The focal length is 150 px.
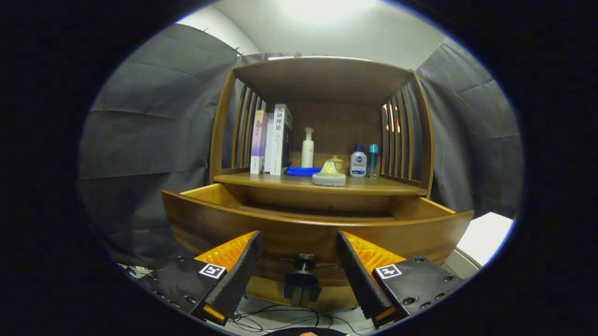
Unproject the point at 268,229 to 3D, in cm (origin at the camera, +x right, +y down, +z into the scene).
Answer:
(-3.7, 7.0, 15.5)

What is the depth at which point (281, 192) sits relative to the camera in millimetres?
510

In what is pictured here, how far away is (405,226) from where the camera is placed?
140 mm

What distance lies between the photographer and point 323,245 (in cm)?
14.8

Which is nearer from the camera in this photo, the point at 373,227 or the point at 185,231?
the point at 373,227

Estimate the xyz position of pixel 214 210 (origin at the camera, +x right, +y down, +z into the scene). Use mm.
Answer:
(-110, 52, 164)

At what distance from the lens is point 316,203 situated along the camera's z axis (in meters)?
0.502

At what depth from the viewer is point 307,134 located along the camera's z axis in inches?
22.16

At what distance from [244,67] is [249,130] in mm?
273

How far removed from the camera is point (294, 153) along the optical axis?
66.1 cm

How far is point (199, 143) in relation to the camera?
30.10 inches

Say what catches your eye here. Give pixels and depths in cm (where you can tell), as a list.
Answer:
- wooden drawer (317, 231): 14.8 cm
- white pump bottle (307, 148): 55.3 cm
- blue cloth (301, 171): 50.2 cm
- countertop (373, 185)

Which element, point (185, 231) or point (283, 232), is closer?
point (283, 232)

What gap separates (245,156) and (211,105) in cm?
69.4

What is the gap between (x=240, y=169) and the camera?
0.484 metres

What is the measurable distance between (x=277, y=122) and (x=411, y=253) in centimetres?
51.6

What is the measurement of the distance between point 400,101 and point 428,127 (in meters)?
0.210

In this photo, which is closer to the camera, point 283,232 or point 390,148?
point 283,232
